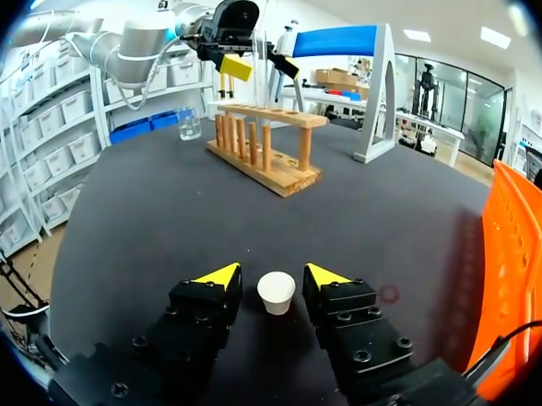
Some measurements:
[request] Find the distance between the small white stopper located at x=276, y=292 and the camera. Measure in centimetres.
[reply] The camera is 10.3 centimetres from the small white stopper located at x=276, y=292.
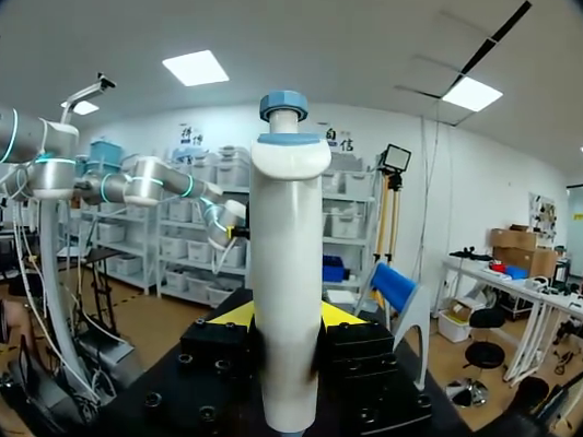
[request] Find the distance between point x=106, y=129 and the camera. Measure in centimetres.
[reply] The camera is 306.8 centimetres from point x=106, y=129.
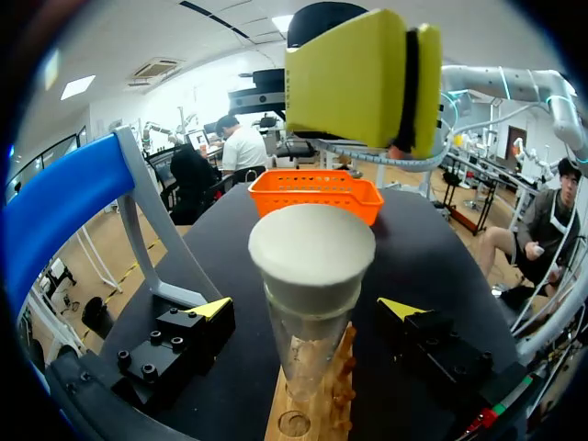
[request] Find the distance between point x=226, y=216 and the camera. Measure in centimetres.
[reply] The camera is 49.8 centimetres from point x=226, y=216.
